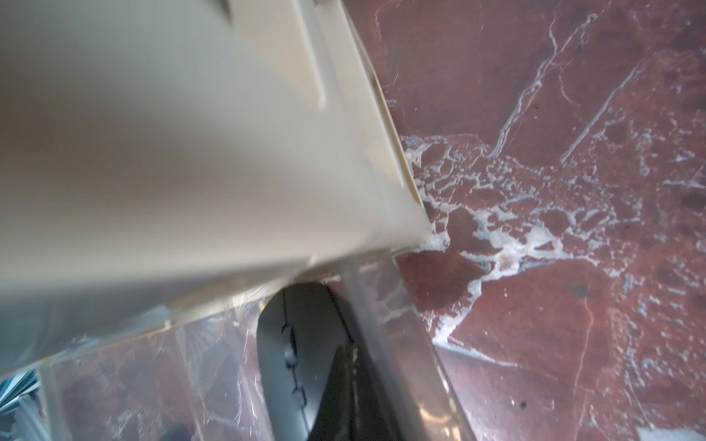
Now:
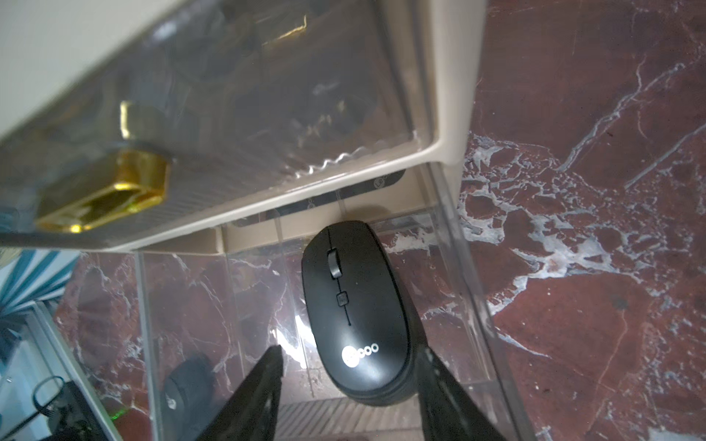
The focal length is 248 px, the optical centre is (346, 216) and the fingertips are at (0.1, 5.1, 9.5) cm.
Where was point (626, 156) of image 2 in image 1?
[555, 126]
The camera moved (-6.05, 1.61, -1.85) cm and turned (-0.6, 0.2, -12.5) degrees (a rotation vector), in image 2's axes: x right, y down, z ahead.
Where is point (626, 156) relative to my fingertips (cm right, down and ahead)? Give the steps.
Match in image 1: (555, 126)
Lens distortion: small
Without the rotation = (555, 126) rotated by (0.6, -0.2, 12.5) degrees = (569, 171)
Shift in x = 569 - 626 = -57 px
Pixels from centre = 569 - 346 = 223 px
Depth = (focal length * move right - pixels from centre * move ahead) / shift = (248 * (-6.05) - 223 * (-1.85)) / (-57) = (-1500.4 - (-412.55)) / (-57) = -1087.85 / (-57) = 19.1 cm
Right of the camera ~ 21.6 cm
Down from the camera ~ -4.4 cm
Offset = (right, down, depth) - fingertips = (21.6, -4.4, 19.1) - (0.1, 5.1, 9.5) = (21.5, -9.5, 9.6) cm
Between the fingers? no
